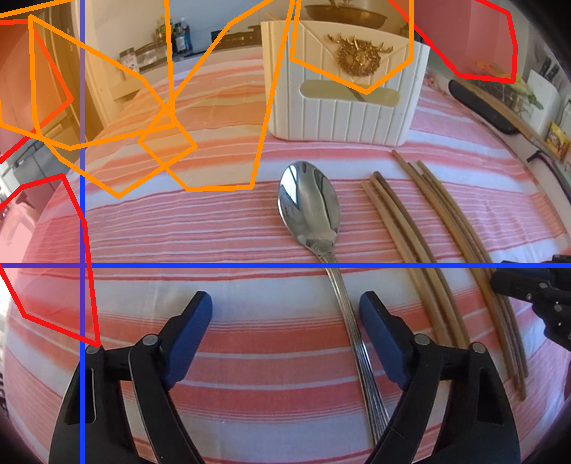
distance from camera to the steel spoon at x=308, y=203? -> The depth is 137 mm.
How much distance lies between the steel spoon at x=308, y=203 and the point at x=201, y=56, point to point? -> Straight line: 600 mm.
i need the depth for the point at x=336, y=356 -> It's 99 mm away.
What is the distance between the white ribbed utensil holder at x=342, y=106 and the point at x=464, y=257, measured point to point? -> I get 167 mm.
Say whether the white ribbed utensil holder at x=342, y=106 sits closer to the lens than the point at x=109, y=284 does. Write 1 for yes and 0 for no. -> 0
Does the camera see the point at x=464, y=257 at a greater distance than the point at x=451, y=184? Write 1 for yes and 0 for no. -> 0
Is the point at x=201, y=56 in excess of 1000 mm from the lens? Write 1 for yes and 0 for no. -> 0
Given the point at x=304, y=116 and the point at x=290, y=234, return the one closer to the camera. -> The point at x=290, y=234 sits closer.
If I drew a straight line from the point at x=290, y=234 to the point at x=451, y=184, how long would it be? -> The distance is about 178 mm.
